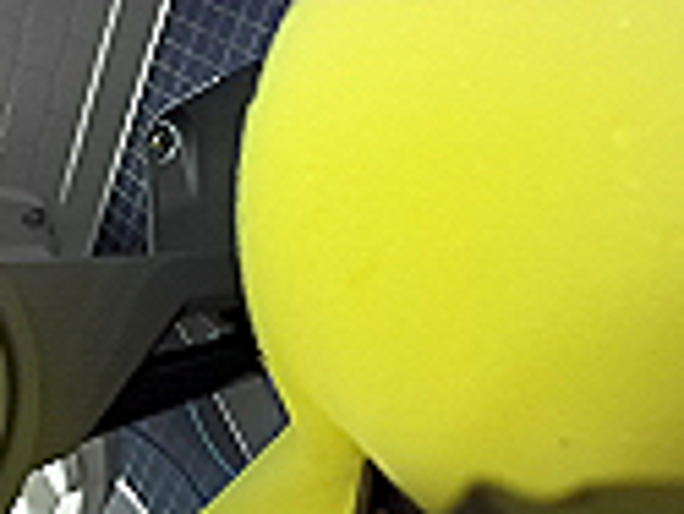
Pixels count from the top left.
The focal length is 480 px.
For the surface at (84,144) and the surface at (177,205), how much farther from the camera is the first? [cm]
46.2 cm.
What distance is the surface at (8,451) from the camera at? [cm]
13.3 cm.
Distance of the surface at (134,106) from camera < 50 cm?
No.
Give the depth of the surface at (68,412) relative to the camera. [cm]
17.9 cm.
Range to the surface at (2,73)? [cm]
96.8 cm.
Estimate the distance from the camera to the surface at (155,177). [cm]
66.6 cm.
Calculate the distance from the surface at (134,106) to the surface at (8,451). [cm]
110.3 cm.
